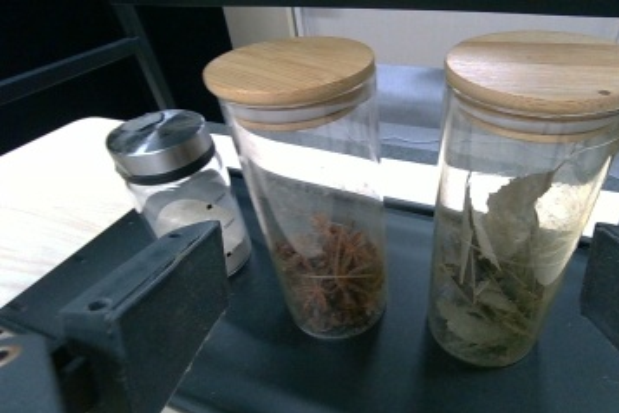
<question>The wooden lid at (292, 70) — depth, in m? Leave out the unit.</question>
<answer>0.140</answer>
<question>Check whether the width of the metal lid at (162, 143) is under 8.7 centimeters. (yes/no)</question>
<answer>yes</answer>
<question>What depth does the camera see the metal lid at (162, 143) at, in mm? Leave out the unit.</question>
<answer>206</answer>
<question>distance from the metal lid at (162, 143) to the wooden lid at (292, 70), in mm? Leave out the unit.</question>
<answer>108</answer>
